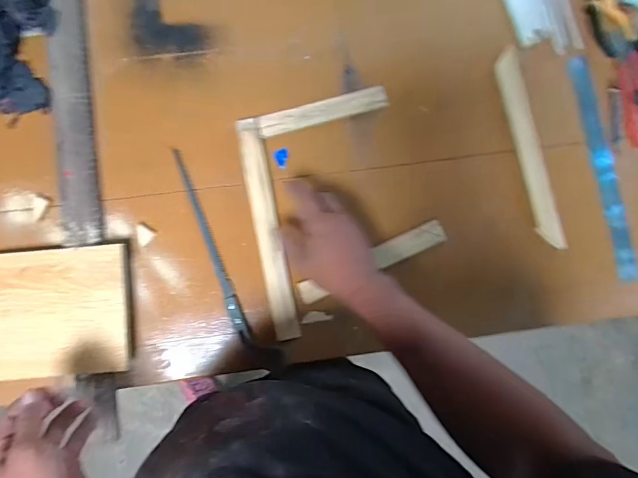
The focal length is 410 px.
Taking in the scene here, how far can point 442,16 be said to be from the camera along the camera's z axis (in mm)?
587

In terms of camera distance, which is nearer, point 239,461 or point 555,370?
point 239,461

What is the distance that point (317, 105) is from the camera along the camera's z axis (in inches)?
22.18

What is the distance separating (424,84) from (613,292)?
0.380 m

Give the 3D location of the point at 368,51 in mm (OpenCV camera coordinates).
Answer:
(67, -261, 574)

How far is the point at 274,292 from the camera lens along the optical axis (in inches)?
21.01

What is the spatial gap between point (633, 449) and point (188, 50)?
166.8 cm

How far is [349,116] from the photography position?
1.847ft

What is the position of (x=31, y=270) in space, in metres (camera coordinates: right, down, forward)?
(-0.365, 0.040, 0.491)

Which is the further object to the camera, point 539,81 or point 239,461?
point 539,81

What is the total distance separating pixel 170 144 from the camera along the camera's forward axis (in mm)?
551

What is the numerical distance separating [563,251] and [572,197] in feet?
0.245

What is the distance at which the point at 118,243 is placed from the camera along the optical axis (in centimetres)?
52.0

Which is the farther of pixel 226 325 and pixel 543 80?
pixel 543 80

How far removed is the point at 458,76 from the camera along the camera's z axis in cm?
57.5

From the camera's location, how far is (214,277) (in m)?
0.535

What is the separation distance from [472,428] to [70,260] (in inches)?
19.32

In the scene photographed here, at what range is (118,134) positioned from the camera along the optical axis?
53.5 cm

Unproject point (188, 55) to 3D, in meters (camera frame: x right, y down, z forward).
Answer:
(-0.185, -0.258, 0.560)

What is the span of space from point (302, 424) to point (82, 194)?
1.371ft

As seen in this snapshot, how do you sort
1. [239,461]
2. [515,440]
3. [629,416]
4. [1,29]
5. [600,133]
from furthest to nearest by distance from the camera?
1. [629,416]
2. [600,133]
3. [1,29]
4. [515,440]
5. [239,461]

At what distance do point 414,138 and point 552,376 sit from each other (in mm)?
1212

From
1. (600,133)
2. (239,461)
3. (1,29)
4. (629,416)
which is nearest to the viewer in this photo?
(239,461)
